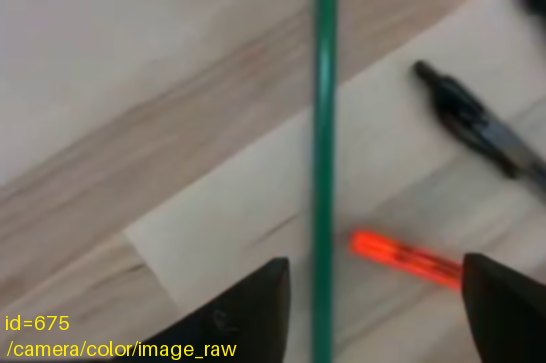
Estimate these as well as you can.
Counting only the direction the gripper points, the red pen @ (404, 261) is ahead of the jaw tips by 1.6 inches.
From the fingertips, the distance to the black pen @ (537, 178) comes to 3.2 inches.
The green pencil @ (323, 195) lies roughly 1.9 inches from the fingertips.
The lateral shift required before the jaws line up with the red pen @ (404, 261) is 0.6 inches to the right.
